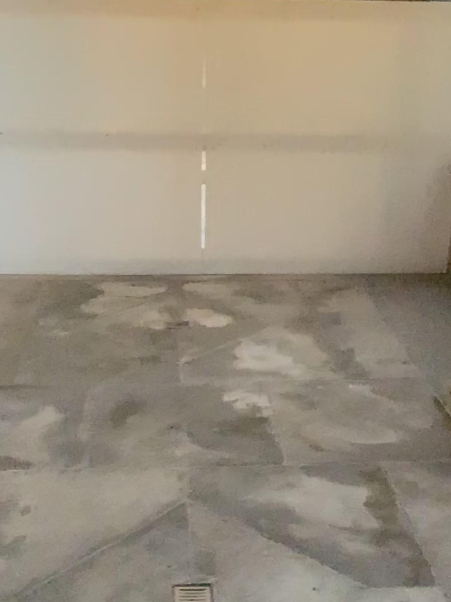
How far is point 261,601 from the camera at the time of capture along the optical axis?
331cm

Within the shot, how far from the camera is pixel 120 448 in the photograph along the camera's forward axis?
4452 mm

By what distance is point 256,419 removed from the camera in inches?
188

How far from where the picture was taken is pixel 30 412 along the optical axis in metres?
4.81

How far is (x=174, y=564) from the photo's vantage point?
3.52m

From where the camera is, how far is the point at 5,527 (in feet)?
12.3
